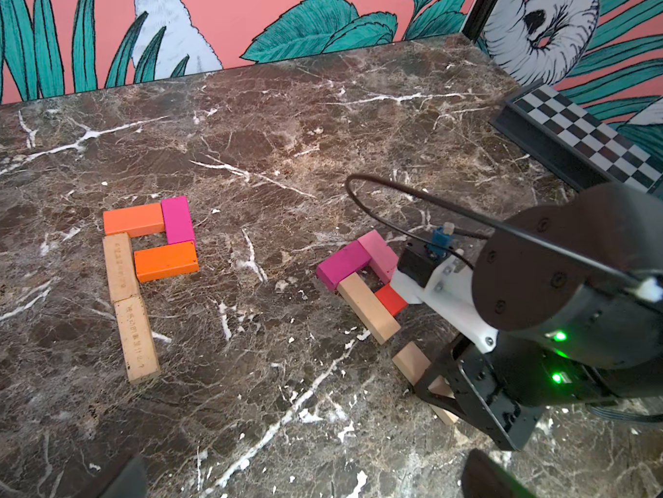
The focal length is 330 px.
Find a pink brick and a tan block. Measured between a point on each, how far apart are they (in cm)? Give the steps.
Pink brick: at (383, 258), depth ≈ 37.9 cm
Tan block: at (354, 290), depth ≈ 35.5 cm
Difference across the image ≈ 5.1 cm
Depth difference = 37.9 − 35.5 = 2.4 cm
Total distance = √(difference across the image² + depth difference²) = √(5.1² + 2.4²) = 5.6 cm
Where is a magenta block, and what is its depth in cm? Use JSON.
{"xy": [351, 258], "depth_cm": 37.3}
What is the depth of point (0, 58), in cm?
42.0
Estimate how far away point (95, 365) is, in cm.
29.7
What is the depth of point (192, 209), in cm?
39.3
